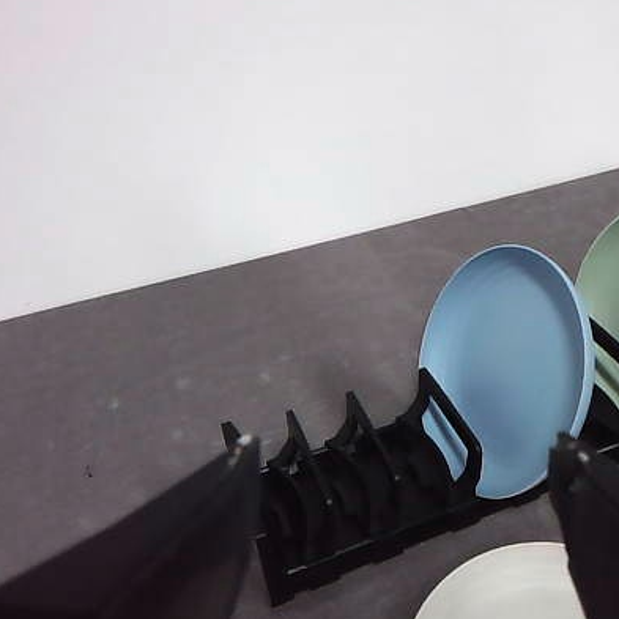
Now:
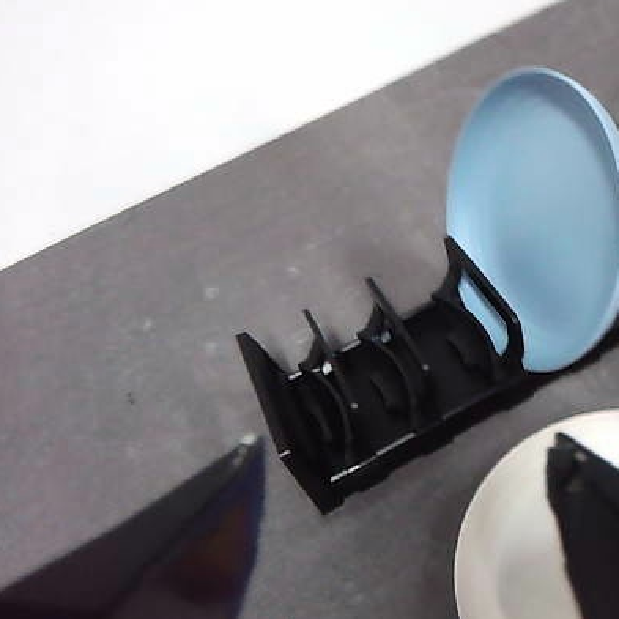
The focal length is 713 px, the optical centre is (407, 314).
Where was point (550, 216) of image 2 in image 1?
[514, 366]
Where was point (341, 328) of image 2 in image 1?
[305, 435]
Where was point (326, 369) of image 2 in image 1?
[293, 469]
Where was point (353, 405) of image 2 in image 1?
[328, 501]
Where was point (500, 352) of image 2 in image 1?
[455, 477]
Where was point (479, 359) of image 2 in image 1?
[435, 482]
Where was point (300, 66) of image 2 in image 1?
[297, 202]
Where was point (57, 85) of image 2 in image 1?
[80, 174]
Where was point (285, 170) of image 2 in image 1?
[266, 288]
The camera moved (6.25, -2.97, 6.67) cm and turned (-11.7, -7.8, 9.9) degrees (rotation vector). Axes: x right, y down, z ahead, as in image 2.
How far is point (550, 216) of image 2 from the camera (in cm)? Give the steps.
Match in image 1: (514, 366)
Lens distortion: small
Corrected for the turn = (514, 366) rotated by (11.7, 7.8, -9.9) degrees = (612, 191)
Disparity in x = 612 - 550 = 62 px
Pixels from centre = 612 - 407 = 205 px
Depth = (focal length * move right - pixels from centre * move ahead) / disparity = (713 * 6.25 - 205 * 6.67) / 62 = (4456.25 - 1367.35) / 62 = 3088.9 / 62 = 49.8 cm
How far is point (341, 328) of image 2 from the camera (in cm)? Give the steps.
Match in image 1: (305, 435)
Lens distortion: small
Corrected for the turn = (305, 435) rotated by (11.7, 7.8, -9.9) degrees = (413, 295)
Disparity in x = 413 - 341 = 72 px
Pixels from centre = 413 - 407 = 6 px
Depth = (focal length * move right - pixels from centre * move ahead) / disparity = (713 * 6.25 - 6 * 6.67) / 72 = (4456.25 - 40.02) / 72 = 4416.23 / 72 = 61.3 cm
